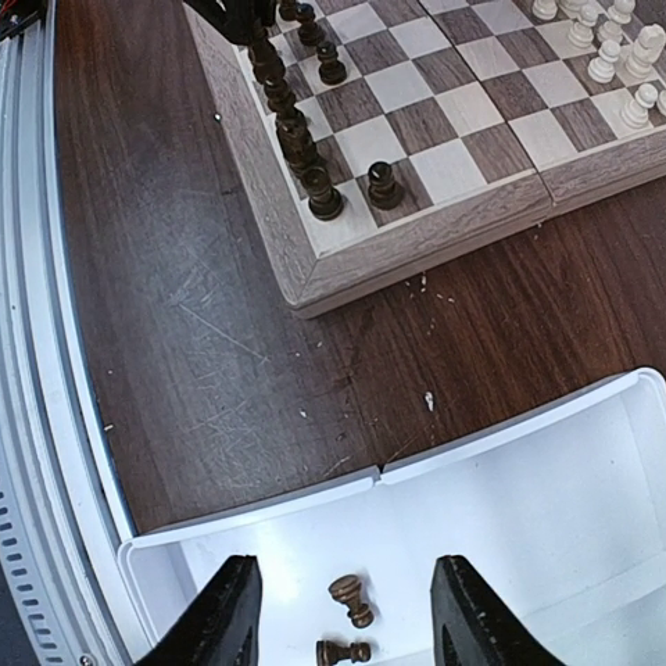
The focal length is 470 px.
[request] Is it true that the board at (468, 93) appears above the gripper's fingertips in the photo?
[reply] Yes.
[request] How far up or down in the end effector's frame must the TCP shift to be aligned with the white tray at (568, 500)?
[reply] Down 2.9 inches.
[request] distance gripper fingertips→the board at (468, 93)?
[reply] 9.4 inches.
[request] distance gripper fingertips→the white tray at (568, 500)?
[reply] 6.4 inches.
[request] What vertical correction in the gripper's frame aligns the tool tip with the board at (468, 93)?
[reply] Up 4.5 inches.
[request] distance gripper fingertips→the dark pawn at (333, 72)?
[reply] 9.7 inches.
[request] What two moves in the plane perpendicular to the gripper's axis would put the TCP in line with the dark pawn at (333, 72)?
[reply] Left 0.2 inches, then up 4.9 inches.
